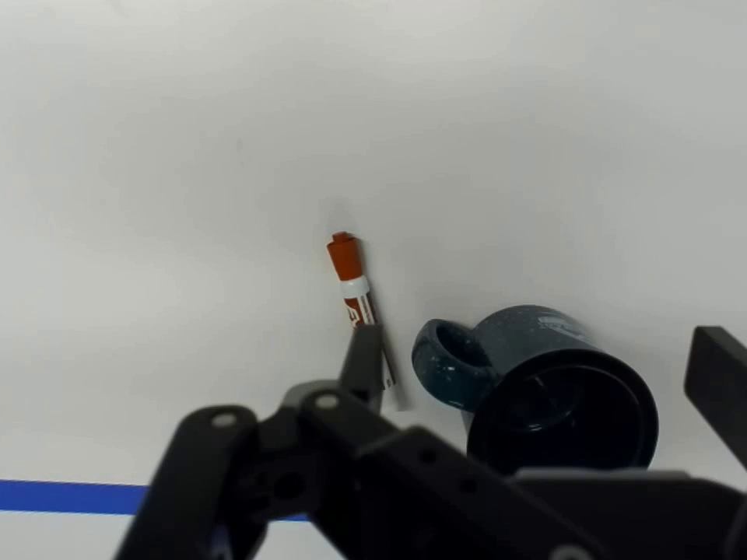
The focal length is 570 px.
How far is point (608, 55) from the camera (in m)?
0.323
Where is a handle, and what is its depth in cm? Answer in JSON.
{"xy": [456, 374], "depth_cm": 29.7}
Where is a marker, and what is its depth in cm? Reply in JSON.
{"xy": [341, 247], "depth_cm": 32.9}
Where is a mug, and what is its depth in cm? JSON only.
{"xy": [556, 403], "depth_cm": 34.0}
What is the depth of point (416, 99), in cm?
32.2
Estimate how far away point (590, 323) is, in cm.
37.0
